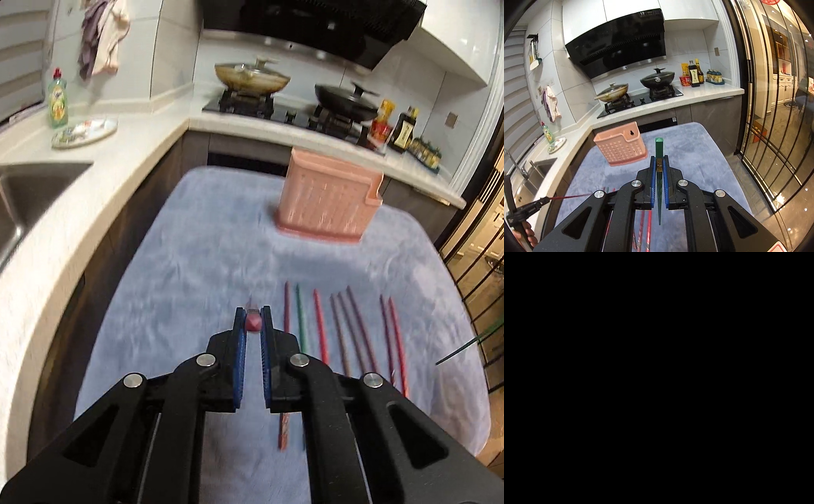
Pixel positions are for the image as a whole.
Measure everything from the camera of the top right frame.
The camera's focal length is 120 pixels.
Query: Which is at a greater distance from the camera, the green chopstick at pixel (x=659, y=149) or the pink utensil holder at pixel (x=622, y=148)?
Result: the pink utensil holder
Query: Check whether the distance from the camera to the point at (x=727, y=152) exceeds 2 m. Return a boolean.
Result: false
